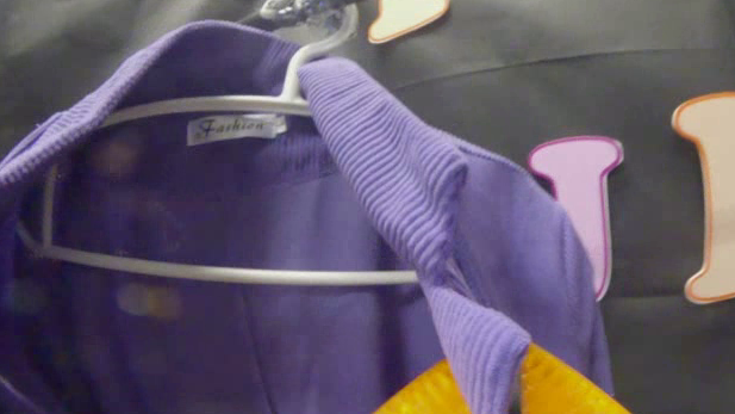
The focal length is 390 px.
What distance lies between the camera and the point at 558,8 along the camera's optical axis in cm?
42.9

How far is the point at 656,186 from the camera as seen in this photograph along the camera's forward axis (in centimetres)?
35.9

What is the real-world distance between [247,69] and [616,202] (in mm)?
430

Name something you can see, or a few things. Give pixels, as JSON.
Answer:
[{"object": "white hanger", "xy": [205, 269]}, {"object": "sweater", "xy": [229, 340]}]

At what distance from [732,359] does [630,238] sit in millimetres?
264

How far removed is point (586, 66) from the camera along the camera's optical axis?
0.404 m

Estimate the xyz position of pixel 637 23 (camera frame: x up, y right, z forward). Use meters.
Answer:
(0.288, 0.345, 0.361)

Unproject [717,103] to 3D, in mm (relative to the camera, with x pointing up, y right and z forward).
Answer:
(138, 396, 286)

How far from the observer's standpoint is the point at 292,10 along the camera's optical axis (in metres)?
0.200

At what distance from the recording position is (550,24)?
1.421 ft

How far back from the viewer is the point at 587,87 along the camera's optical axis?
40.5 cm

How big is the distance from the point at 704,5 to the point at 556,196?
400mm

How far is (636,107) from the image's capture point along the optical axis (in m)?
0.367

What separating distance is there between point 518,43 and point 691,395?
633mm

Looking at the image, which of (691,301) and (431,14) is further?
(431,14)

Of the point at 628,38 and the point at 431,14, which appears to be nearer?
the point at 628,38

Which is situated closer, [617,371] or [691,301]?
[691,301]

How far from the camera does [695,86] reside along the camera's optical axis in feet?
1.047
